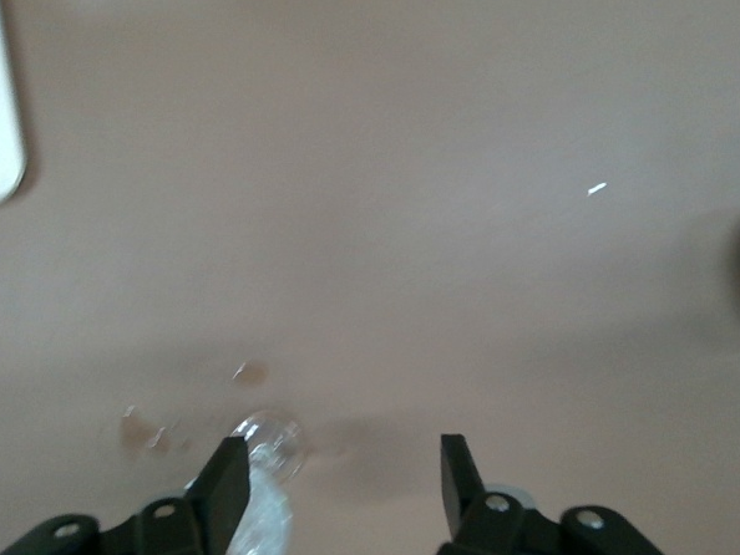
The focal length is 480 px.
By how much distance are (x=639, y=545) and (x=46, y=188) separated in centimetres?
50.0

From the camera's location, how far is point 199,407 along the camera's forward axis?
439 mm

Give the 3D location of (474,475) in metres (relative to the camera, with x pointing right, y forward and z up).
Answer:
(0.027, 0.126, -0.052)

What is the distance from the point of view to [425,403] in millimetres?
443

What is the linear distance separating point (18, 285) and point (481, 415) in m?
0.44

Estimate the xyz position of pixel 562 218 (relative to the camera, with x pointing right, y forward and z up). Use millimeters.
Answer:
(178, 442, 55)

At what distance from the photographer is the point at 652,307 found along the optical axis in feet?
1.46

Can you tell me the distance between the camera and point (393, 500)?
0.45 m

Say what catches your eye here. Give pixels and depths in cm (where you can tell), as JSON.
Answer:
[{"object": "brown tabletop", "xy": [385, 191], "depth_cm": 43.8}, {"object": "clear glass", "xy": [267, 443]}]

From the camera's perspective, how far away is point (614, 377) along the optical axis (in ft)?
1.46

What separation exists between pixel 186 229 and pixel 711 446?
0.53 metres

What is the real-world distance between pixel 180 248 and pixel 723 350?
0.51m

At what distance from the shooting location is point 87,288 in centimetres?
43.5

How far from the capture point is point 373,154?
17.22 inches

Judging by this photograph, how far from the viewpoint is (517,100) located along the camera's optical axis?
0.44 metres
